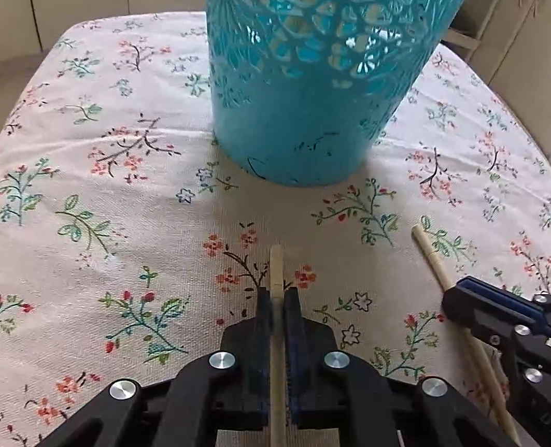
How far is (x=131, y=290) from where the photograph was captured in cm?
12.6

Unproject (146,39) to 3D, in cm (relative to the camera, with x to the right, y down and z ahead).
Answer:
(-11.8, -16.7, 23.9)

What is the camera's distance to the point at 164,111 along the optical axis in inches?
7.46

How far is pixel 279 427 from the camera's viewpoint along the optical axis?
10.4cm

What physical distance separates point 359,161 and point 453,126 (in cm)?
13.6

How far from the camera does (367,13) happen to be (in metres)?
0.084

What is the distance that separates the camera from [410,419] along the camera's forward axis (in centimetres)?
6.5

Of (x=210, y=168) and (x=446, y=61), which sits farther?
(x=446, y=61)

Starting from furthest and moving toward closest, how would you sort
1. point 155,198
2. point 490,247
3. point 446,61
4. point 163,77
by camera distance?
point 446,61
point 163,77
point 490,247
point 155,198

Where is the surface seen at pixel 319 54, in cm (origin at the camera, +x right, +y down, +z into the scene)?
(1.6, -6.0, 10.1)

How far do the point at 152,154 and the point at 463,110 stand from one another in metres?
0.284

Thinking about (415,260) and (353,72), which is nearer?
(353,72)

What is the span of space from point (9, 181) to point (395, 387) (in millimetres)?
212

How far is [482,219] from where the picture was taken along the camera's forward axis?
0.188 m

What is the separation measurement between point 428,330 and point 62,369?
167mm

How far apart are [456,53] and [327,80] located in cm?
110.3

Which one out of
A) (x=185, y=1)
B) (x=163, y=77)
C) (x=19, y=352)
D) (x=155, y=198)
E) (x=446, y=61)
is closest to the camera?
(x=19, y=352)

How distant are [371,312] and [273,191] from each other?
80 millimetres

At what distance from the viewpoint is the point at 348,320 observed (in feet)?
0.447

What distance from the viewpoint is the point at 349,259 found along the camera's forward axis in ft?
0.505

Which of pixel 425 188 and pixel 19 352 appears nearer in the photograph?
pixel 19 352

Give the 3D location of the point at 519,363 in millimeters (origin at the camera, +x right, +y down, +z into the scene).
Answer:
(97, 56, 90)

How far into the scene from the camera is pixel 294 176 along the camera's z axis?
0.544 ft
